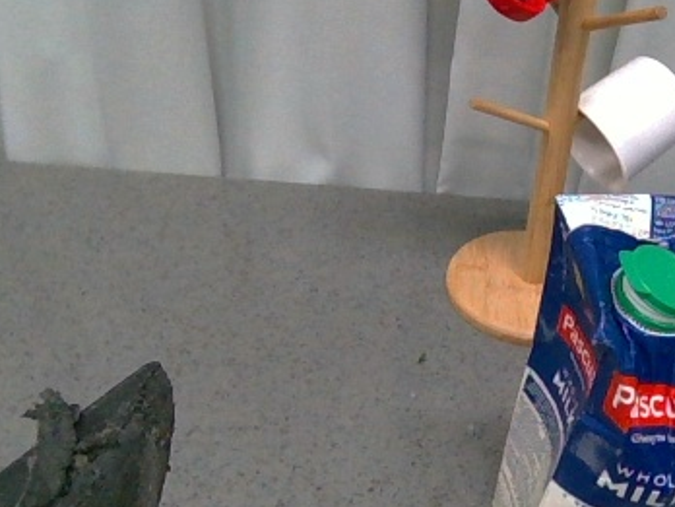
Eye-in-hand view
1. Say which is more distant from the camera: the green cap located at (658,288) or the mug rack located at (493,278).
The mug rack is further away.
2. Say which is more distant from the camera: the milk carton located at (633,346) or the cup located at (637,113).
The cup is further away.
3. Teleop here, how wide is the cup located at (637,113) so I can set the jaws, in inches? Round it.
My estimate is 4 in.
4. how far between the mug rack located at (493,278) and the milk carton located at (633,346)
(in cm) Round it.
Roughly 32 cm in a straight line.
